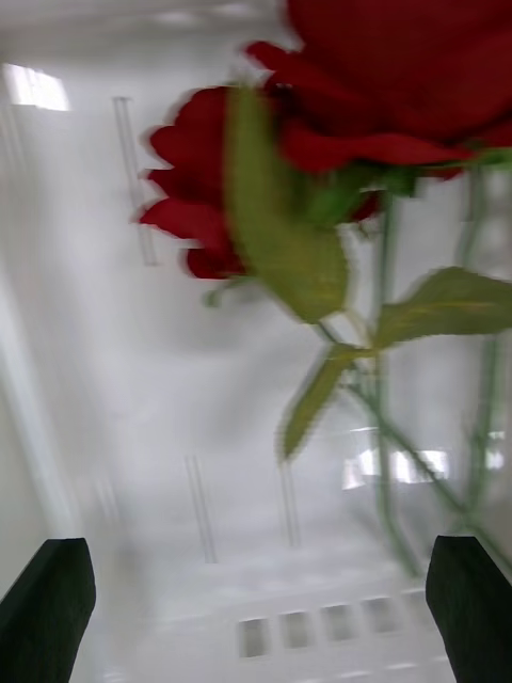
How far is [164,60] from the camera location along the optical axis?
180 mm

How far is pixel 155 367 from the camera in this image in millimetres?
215

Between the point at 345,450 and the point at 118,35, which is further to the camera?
the point at 345,450

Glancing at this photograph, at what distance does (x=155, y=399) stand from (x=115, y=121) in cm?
13.4

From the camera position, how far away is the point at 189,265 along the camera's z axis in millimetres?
174

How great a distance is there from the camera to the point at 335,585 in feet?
0.842

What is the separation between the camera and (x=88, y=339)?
0.210 metres

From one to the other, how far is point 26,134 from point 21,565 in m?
0.233

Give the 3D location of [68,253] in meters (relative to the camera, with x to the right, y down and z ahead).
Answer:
(-0.086, -0.043, 0.199)

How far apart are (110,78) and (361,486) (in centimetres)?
24.3

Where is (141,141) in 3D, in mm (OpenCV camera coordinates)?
(-49, -91, 188)

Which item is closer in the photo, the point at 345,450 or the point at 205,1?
the point at 205,1

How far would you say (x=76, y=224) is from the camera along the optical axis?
196mm

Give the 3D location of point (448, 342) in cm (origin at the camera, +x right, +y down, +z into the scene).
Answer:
(10.7, -0.1, 22.5)

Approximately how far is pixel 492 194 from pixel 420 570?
0.224 meters

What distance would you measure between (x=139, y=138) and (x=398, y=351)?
0.166m

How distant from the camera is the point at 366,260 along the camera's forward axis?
21.0cm

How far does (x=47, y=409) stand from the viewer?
0.199 m

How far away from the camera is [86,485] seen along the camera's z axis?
22.5 centimetres

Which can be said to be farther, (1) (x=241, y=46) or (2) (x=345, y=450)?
(2) (x=345, y=450)

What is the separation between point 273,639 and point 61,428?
16.8 cm
